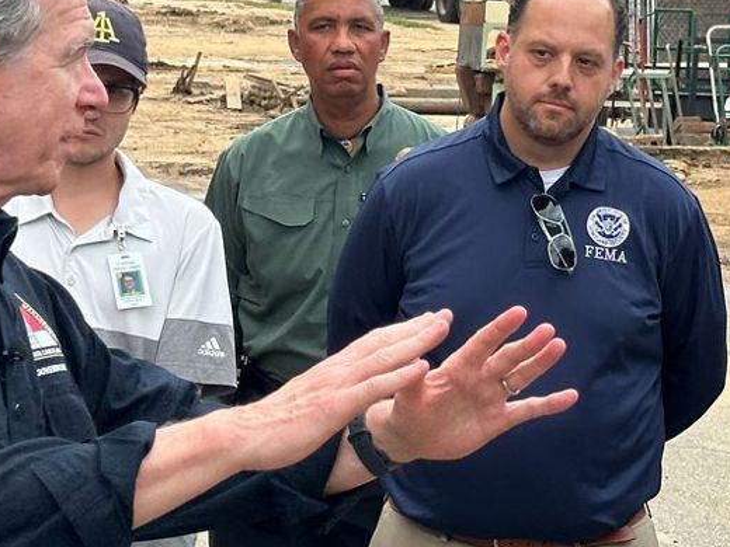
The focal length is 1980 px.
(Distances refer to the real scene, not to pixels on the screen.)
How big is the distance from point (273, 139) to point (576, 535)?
161 cm

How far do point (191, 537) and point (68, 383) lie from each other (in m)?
1.66

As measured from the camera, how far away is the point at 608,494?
407cm

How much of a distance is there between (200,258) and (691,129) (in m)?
15.4

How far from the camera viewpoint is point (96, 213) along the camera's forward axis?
4.20 metres

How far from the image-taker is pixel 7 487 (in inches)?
83.3

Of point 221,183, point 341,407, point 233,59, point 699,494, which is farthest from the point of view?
point 233,59

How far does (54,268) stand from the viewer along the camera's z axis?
13.4ft

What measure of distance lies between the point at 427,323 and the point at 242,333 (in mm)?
2909

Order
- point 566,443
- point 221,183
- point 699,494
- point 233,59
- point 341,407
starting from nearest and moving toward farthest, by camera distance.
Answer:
1. point 341,407
2. point 566,443
3. point 221,183
4. point 699,494
5. point 233,59

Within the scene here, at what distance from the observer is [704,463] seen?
8992 millimetres

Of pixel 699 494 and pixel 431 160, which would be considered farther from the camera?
pixel 699 494

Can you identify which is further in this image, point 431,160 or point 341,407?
point 431,160

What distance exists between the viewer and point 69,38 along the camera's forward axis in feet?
7.93

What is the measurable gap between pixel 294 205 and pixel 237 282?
266 millimetres

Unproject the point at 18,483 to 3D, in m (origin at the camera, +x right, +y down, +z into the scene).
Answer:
(-0.37, 0.23, 2.12)

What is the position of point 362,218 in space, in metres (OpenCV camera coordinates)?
(0.00, -0.12, 4.34)

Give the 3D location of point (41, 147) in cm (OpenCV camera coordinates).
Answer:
(-40, -15, 242)

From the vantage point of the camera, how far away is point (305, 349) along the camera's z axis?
197 inches

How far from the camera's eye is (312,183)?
5.16m

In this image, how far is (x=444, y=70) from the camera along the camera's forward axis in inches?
1130

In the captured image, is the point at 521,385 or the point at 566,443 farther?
the point at 566,443

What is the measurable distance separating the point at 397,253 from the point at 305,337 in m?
0.79
